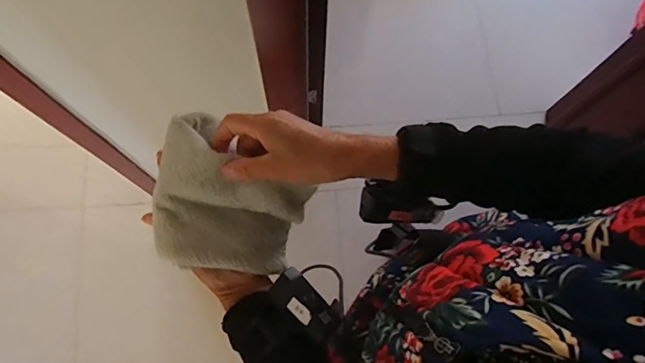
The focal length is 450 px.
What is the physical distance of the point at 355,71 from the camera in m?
2.221

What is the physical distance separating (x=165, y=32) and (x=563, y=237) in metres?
0.554

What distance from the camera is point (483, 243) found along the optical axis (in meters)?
0.303

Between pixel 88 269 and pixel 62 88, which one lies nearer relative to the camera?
pixel 62 88

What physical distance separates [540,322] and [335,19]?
2.051m

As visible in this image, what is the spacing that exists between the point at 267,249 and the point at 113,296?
114.5 centimetres

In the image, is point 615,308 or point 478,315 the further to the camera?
point 478,315

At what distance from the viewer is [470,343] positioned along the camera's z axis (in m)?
0.223

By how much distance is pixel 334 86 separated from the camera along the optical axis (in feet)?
7.436

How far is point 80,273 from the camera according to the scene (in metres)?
1.370

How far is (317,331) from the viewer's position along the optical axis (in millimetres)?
400

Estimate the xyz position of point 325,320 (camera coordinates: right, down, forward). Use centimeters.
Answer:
(0.3, 12.4, 40.4)

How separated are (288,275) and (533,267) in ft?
0.736

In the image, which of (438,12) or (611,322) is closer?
(611,322)

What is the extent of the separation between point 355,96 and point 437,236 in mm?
1862

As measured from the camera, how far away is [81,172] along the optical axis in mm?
1327

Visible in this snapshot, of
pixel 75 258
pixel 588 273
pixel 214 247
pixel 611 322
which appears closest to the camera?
pixel 611 322

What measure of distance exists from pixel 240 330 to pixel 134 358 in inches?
46.25

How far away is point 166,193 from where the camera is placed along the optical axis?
16.60 inches

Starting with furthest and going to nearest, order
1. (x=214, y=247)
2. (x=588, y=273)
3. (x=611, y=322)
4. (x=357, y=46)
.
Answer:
(x=357, y=46)
(x=214, y=247)
(x=588, y=273)
(x=611, y=322)

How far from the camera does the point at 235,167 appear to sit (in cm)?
40.0

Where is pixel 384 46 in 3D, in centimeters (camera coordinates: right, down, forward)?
(29.3, -63.5, 213.3)

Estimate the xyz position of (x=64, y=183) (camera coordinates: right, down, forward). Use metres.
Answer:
(-0.770, 0.005, 1.348)
